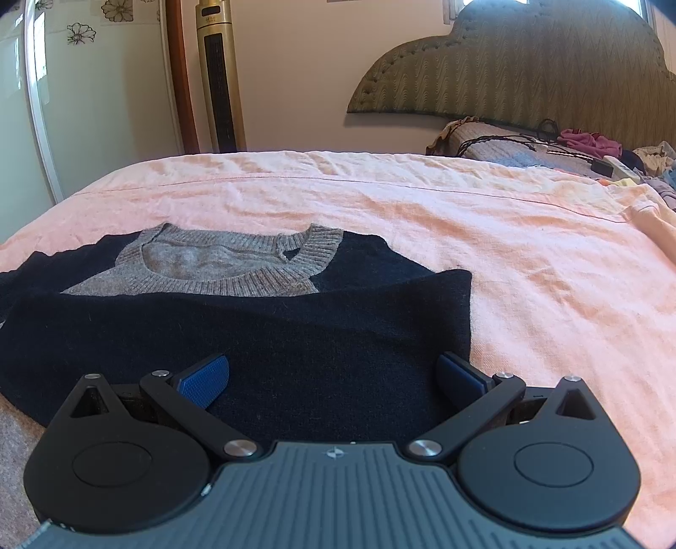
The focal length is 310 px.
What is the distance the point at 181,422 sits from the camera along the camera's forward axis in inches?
2.49

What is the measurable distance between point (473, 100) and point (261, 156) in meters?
0.92

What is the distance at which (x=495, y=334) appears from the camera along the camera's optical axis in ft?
0.51

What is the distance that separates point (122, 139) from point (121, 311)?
1142mm

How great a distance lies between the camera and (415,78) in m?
0.95

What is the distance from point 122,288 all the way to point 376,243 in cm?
20.1

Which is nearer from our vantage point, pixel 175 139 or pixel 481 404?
pixel 481 404

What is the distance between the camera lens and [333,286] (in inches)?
7.75

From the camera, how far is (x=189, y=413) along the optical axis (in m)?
0.07

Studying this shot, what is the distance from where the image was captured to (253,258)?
0.771 feet

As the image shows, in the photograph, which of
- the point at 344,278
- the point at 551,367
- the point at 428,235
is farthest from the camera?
the point at 428,235

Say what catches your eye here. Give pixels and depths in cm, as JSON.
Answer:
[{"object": "pink bed", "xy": [527, 261], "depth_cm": 20.7}, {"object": "tall gold tower fan", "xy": [220, 75], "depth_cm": 88.7}]

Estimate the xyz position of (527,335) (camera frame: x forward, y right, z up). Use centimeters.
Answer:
(15.1, 10.9, -3.0)

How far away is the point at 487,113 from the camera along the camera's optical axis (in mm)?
962

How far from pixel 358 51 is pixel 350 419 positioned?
123.1 cm

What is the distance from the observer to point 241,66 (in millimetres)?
1037

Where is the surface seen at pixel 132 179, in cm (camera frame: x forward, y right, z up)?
(48.1, -37.5, 19.3)

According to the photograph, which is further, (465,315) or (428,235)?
(428,235)
